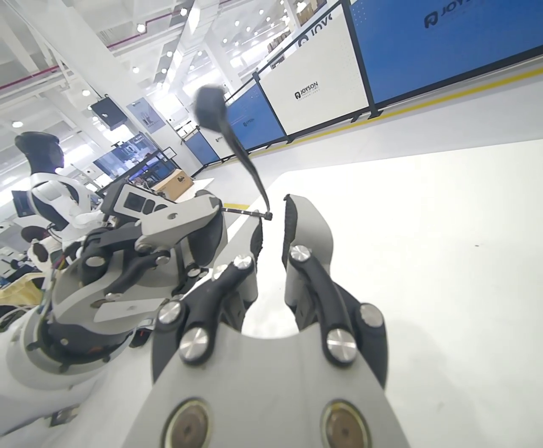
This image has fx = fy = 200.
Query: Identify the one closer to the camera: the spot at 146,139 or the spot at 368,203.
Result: the spot at 368,203
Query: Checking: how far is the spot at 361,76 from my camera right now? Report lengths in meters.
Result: roughly 1.95 metres
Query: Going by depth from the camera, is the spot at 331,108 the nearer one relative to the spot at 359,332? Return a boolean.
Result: false
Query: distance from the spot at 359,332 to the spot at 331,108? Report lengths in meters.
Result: roughly 2.73 metres
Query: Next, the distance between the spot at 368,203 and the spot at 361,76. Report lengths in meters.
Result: roughly 2.21 metres
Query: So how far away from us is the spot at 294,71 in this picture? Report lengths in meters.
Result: roughly 2.25 metres
